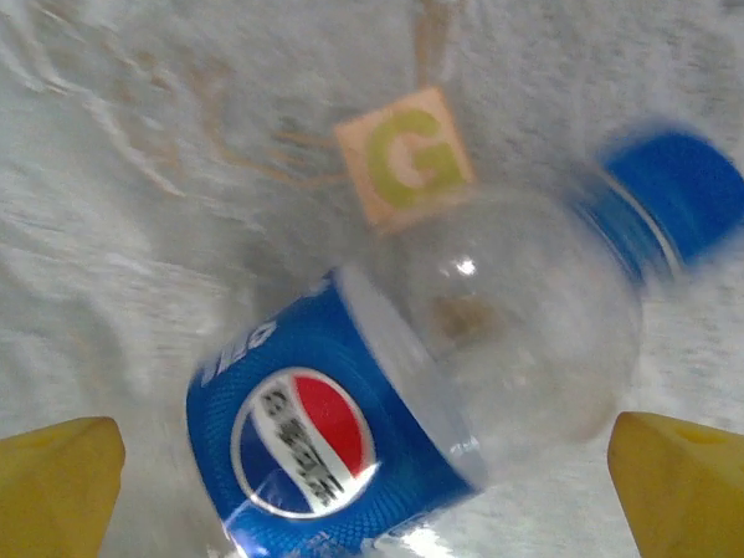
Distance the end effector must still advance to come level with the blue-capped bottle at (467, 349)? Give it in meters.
0.047 meters
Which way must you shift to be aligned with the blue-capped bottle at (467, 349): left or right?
Right
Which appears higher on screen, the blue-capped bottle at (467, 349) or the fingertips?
The blue-capped bottle at (467, 349)
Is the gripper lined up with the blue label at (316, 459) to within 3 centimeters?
Yes
